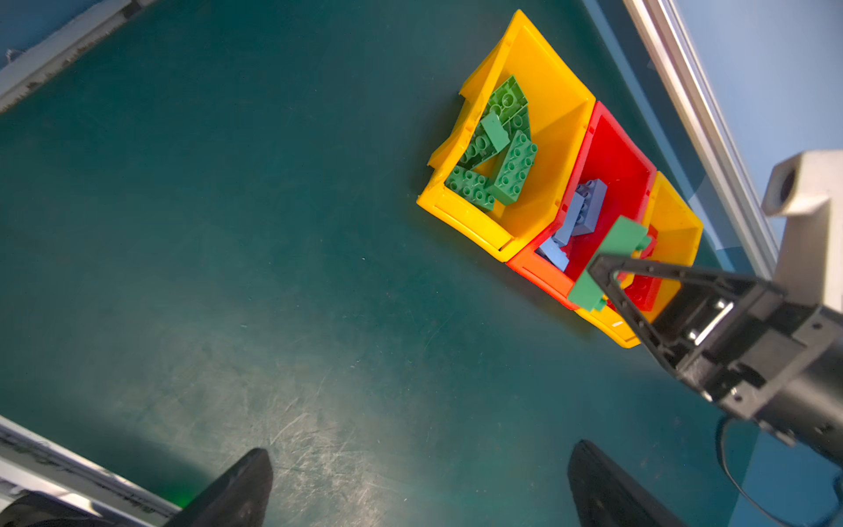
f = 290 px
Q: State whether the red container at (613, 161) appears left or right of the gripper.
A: Right
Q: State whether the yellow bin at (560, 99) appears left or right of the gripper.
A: Right
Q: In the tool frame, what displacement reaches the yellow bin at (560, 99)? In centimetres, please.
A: Right: 16.2 cm / up: 10.6 cm / forward: 30.8 cm
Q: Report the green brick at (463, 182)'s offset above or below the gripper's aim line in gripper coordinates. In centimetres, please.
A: Up: 3.1 cm
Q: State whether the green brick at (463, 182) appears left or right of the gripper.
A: Right
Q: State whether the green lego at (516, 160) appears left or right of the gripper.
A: Right
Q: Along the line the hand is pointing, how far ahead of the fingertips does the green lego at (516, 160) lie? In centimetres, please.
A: 27.2 cm
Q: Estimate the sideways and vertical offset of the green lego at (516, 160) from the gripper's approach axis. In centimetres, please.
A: Right: 11.0 cm / up: 5.1 cm
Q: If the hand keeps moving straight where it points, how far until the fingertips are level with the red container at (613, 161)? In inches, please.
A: 12.8 in
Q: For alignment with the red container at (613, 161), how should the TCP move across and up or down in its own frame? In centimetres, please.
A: Right: 24.9 cm / up: 4.4 cm
